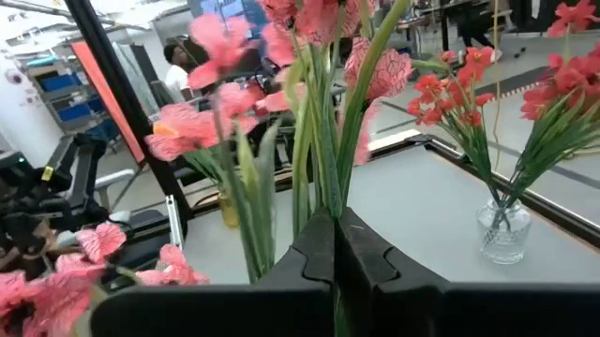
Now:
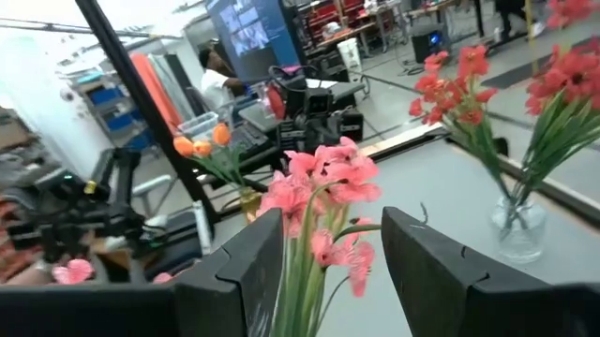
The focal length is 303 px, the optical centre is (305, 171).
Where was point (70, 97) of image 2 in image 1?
[18, 80]
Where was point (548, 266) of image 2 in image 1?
[528, 268]
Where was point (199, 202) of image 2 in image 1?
[171, 197]
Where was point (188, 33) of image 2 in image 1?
[157, 25]
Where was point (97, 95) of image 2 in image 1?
[48, 81]
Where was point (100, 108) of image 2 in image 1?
[52, 95]
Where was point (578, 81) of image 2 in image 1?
[593, 82]
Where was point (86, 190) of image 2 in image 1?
[43, 176]
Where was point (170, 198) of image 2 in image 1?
[128, 196]
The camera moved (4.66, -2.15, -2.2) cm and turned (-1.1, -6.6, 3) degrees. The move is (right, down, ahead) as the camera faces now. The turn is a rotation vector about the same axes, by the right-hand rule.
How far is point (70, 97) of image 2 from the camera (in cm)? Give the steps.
Match in image 1: (18, 80)
Lens distortion: small
Corrected for the turn = (18, 80) rotated by (1.1, 6.6, -3) degrees = (73, 95)
Disparity in x = 73 − 70 = 3 px, too small to triangulate
Estimated depth ≈ 395.2 cm
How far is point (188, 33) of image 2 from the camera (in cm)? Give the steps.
Match in image 1: (157, 25)
Lens distortion: small
Corrected for the turn = (157, 25) rotated by (1.1, 6.6, -3) degrees = (190, 32)
Disparity in x = 190 − 188 = 2 px, too small to triangulate
Estimated depth ≈ 460.4 cm
